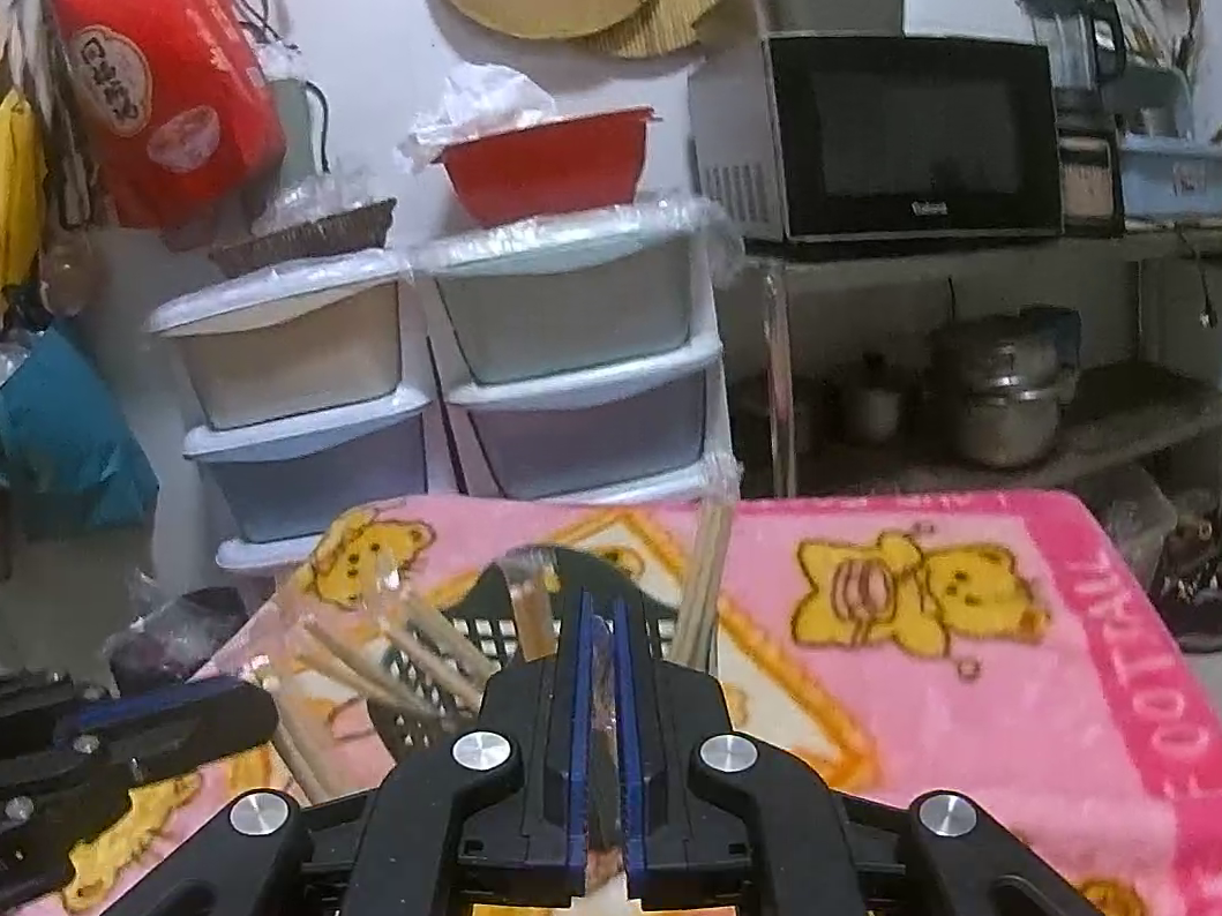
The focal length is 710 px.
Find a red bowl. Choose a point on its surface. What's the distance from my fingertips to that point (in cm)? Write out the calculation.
Where the fingertips would meet: at (606, 632), depth ≈ 12.9 cm
Red bowl: at (578, 160), depth ≈ 78.9 cm
Forward = object depth - fingertip depth = 78.9 - 12.9 = 66.0 cm
Right of the fingertips ≈ -2.6 cm
Down from the fingertips ≈ -36.0 cm
Straight-line distance = sqrt(forward^2 + right^2 + down^2) = sqrt(66.0^2 + (-2.6)^2 + (-36.0)^2) = 75.2 cm
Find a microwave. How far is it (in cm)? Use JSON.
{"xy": [834, 144], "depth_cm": 76.3}
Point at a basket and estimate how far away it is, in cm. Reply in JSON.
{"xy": [360, 229], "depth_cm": 81.6}
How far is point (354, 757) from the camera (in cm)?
44.1
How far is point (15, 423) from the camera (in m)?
0.768
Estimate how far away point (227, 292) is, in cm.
74.5
